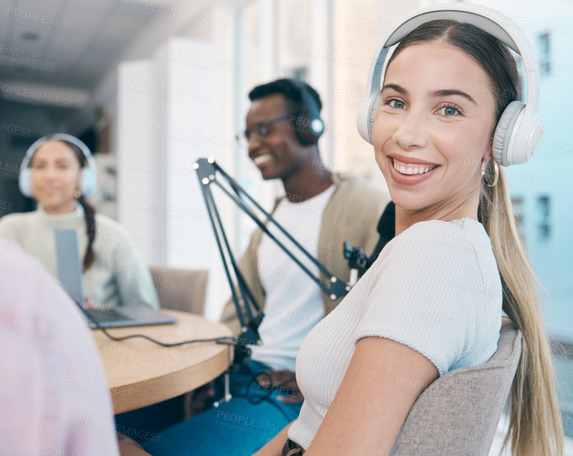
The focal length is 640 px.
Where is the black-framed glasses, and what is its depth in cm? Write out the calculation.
Pixel: (258, 129)
Opposite edges: (237, 140), (294, 114)
Span in pixels = √((294 - 237)² + (140 - 114)²) = 63 px
Real span ≈ 16.0 cm
Distance from the camera = focal length × real span / span in pixels = 640 × 16.0 / 63 = 162.5 cm
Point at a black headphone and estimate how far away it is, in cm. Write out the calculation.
Pixel: (307, 116)
Opposite edges: (300, 81), (312, 144)
Span in pixels = √((312 - 300)² + (144 - 81)²) = 64 px
Real span ≈ 15.9 cm
Distance from the camera = focal length × real span / span in pixels = 640 × 15.9 / 64 = 159.0 cm
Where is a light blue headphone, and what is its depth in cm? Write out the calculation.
Pixel: (85, 172)
Opposite edges: (20, 165), (96, 166)
Span in pixels = √((96 - 20)² + (166 - 165)²) = 76 px
Real span ≈ 23.8 cm
Distance from the camera = focal length × real span / span in pixels = 640 × 23.8 / 76 = 200.4 cm
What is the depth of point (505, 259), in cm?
98.0
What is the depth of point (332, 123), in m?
2.203
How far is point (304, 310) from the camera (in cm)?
146.7
